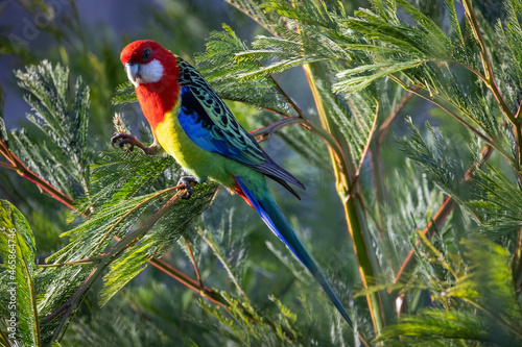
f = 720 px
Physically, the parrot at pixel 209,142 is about 28 cm in length.
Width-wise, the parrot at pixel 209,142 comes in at 6 cm.
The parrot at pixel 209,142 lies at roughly 57 cm from the camera.
